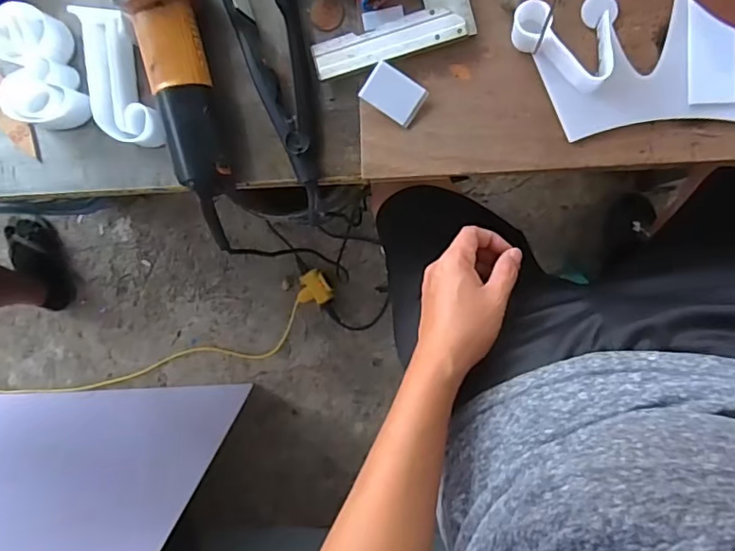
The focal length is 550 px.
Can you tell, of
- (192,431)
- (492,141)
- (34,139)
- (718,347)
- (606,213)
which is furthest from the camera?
(192,431)

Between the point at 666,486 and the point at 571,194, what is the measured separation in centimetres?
98.7

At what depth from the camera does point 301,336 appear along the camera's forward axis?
1.318 meters

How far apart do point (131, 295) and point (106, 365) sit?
183mm

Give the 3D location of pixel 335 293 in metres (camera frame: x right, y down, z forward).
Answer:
(-0.072, 0.037, 1.289)

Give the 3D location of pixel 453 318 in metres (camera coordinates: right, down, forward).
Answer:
(0.072, 0.035, 0.459)

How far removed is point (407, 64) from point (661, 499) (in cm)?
39.3

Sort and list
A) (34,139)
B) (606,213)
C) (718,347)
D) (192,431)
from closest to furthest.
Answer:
(718,347), (34,139), (606,213), (192,431)

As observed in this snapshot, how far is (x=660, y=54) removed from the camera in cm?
45.9

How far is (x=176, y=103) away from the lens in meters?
0.502

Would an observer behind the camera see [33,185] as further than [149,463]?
No

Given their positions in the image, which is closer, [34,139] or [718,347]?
[718,347]

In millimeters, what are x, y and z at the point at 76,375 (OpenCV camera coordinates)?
(-727, 245, 1426)

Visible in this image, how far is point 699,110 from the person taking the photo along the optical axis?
1.495 ft

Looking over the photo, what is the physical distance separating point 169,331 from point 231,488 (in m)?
0.398

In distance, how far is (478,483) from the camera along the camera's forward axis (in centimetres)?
44.0

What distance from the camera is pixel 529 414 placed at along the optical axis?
43.4 cm

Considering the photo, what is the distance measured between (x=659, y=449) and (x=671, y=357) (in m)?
0.117

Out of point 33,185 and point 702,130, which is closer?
point 702,130

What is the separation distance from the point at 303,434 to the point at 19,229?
0.878 m

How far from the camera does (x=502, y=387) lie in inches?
18.16

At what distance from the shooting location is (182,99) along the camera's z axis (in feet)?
1.656

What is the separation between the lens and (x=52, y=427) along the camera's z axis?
1312 mm
